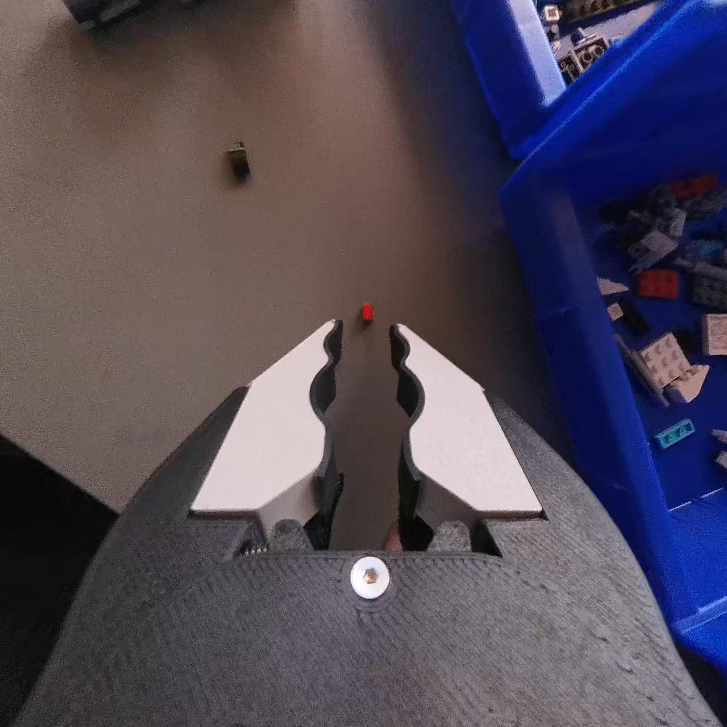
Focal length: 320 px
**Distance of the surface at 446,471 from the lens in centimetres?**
Looking through the camera, the surface at 446,471 is about 7.2 centimeters away.

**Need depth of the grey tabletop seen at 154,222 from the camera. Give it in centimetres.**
The camera sees the grey tabletop seen at 154,222 at a depth of 16.2 centimeters.

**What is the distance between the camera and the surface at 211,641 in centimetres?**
The camera's distance to the surface at 211,641 comes out to 4.5 centimeters.

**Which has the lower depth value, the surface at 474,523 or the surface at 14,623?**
In the comparison between the surface at 474,523 and the surface at 14,623, the closer to the camera is the surface at 474,523.

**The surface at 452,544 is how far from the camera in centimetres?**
The surface at 452,544 is at a depth of 5.8 centimeters.

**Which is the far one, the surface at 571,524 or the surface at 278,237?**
Between the surface at 571,524 and the surface at 278,237, the object deeper in the scene is the surface at 278,237.

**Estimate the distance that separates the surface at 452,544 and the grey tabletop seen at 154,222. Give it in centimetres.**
Measured point to point, the surface at 452,544 and the grey tabletop seen at 154,222 are 19.0 centimeters apart.

